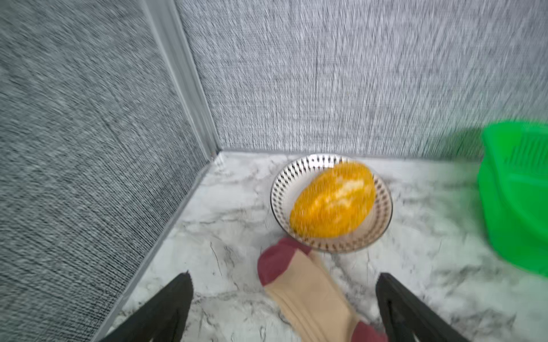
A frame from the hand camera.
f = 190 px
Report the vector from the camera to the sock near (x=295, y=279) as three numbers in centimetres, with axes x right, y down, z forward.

[1.9, 12.2, 23.6]

